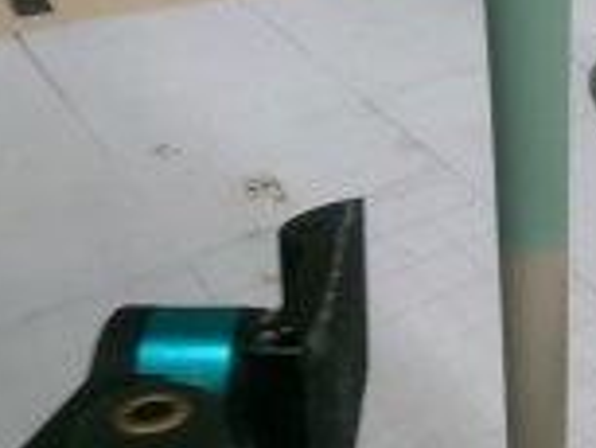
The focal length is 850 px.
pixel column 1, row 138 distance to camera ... 39.4 centimetres
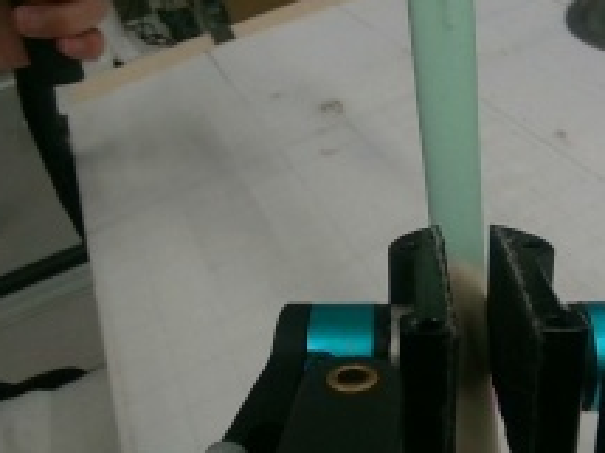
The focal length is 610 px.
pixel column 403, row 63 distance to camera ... 44.4 centimetres
